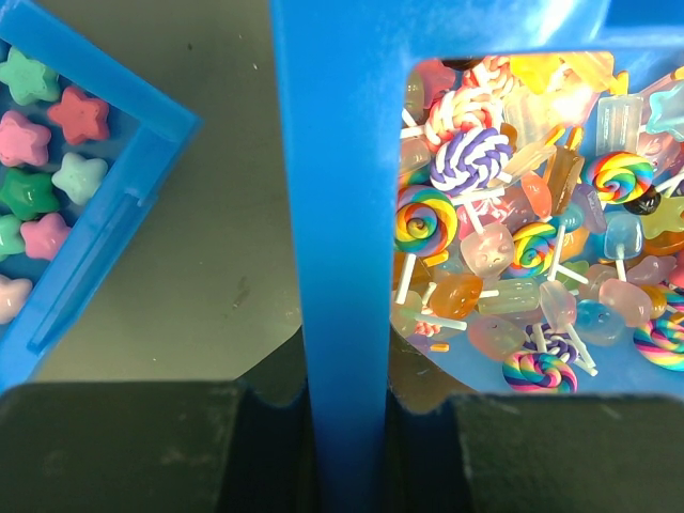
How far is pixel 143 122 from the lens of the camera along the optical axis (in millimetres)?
139

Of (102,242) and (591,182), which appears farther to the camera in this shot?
(591,182)

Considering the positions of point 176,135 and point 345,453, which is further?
point 176,135

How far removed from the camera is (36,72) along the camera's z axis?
16.9 cm

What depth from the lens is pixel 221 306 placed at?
0.23 m

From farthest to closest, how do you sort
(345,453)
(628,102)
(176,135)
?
(628,102)
(176,135)
(345,453)

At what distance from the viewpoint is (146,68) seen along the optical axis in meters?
0.20

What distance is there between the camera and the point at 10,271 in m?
0.20

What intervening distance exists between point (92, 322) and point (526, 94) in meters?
0.24

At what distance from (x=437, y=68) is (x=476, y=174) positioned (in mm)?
49

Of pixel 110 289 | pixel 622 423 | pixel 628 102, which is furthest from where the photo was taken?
pixel 110 289

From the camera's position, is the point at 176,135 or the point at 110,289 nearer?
the point at 176,135

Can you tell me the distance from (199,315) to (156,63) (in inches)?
5.07

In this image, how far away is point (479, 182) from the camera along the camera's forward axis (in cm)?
19.3

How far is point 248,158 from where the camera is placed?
21.6 cm

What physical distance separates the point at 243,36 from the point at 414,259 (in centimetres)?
13.6

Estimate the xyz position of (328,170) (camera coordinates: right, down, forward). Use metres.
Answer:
(-0.002, -0.011, 0.051)

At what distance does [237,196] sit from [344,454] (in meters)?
0.17

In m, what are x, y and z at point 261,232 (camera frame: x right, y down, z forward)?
(-0.047, -0.013, 0.226)

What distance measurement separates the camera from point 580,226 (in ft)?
0.68

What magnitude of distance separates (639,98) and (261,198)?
184 millimetres

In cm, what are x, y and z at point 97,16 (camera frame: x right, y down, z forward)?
(-11.3, -10.9, 18.6)

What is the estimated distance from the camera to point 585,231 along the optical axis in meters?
0.21
